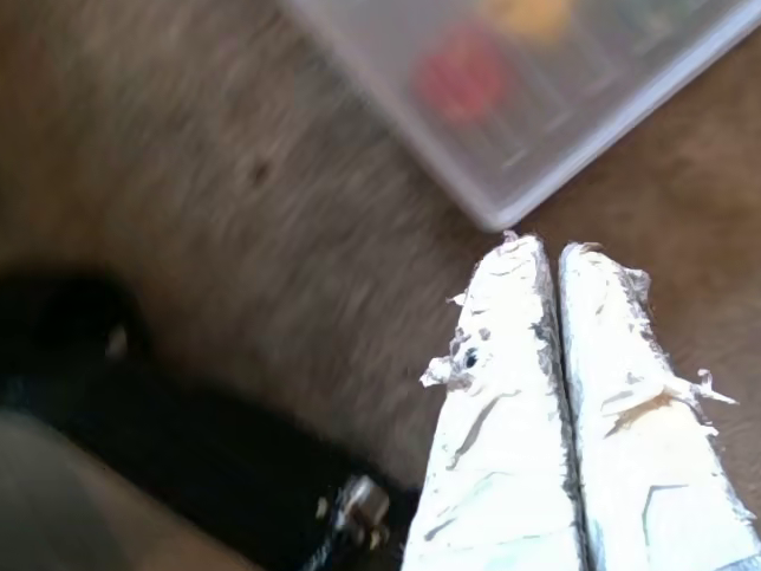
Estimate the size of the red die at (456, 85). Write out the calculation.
Actual size ≈ 5.2 cm
Endpoints: (434, 108), (497, 45)
Apparent size = sqrt((497 - 434)^2 + (108 - 45)^2) = 89 px
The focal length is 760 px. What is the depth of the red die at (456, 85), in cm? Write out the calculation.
Distance from the camera = focal length * actual size / apparent size = 760 * 5.2 / 89 = 44.4 cm
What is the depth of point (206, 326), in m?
0.57
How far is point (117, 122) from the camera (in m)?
0.53
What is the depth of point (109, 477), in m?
0.33
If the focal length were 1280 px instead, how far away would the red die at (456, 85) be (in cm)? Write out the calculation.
Distance from the camera = focal length * actual size / apparent size = 1280 * 5.2 / 89 = 74.8 cm
